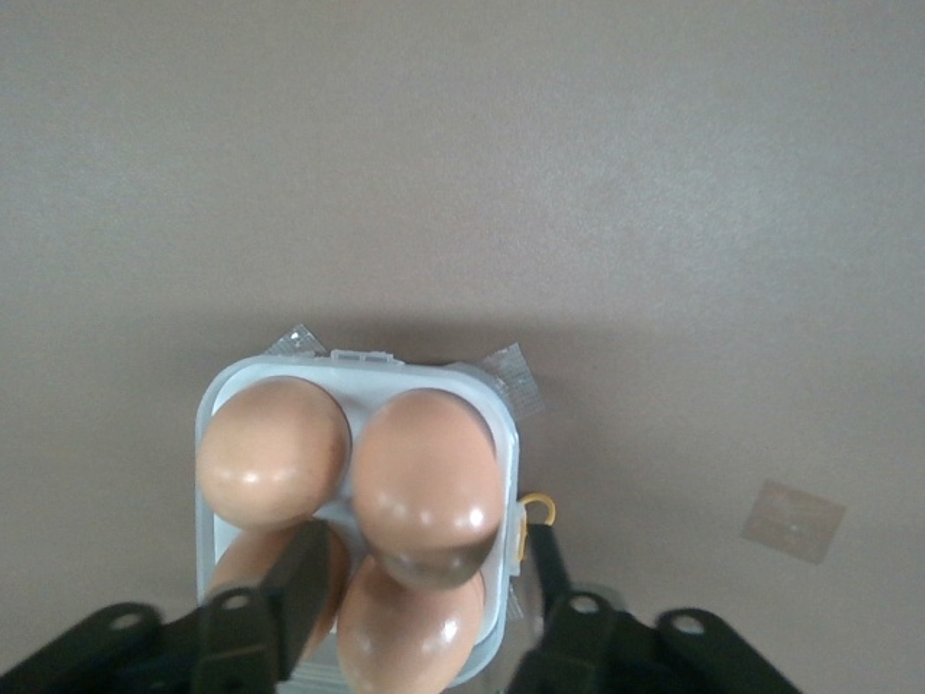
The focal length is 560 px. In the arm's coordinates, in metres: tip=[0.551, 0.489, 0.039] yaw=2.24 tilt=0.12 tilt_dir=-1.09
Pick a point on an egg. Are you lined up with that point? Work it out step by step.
Egg: pixel (411, 623)
Where the gripper would land: (429, 552)
Error right in the picture ≈ -0.002 m
Error up in the picture ≈ -0.010 m
Picture right, in the arm's axes = (cos(yaw), sin(yaw)) = (cos(2.24), sin(2.24)) = (-0.620, 0.784)
Picture up, in the arm's axes = (-sin(yaw), cos(yaw)) = (-0.784, -0.620)
Move = error right · picture right + error up · picture up = -0.002 · (-0.620, 0.784) + (-0.010) · (-0.784, -0.620) = (0.009, 0.005) m
New position = tip + move = (0.551, 0.489) + (0.009, 0.005) = (0.560, 0.494) m
Distance to move = √(0.009² + 0.005²) = 0.010 m
Lined up (within 0.02 m)? 0.010 < 0.02, so yes
